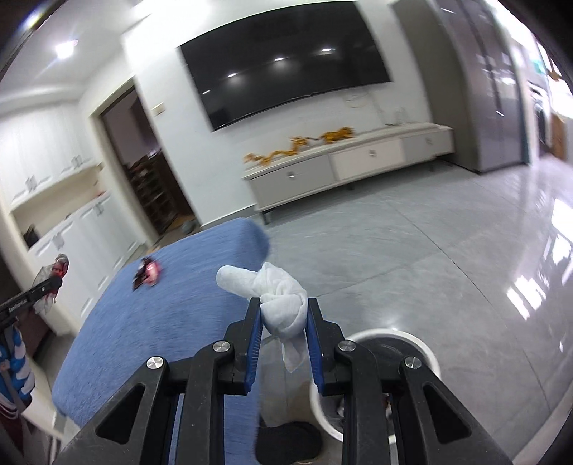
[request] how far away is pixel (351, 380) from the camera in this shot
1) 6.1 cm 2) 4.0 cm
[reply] 1)
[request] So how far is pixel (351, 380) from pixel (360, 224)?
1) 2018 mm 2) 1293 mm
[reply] 2)
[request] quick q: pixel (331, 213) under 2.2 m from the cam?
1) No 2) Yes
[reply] 2)
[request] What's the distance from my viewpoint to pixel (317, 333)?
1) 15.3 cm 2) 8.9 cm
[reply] 2)
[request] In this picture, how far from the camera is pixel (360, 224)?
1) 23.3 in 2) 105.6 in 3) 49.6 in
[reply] 3)
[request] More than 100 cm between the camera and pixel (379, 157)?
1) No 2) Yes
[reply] 2)
